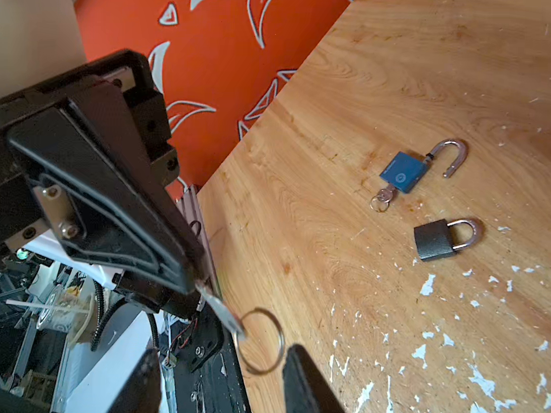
[INFO] the spot at pixel (422, 290) depth from viewpoint: 13.3 inches
[INFO] depth at the spot at pixel (380, 29): 22.0 inches
[INFO] farther-by the spot at pixel (253, 89) vs the spot at pixel (79, 100): 24.4 inches
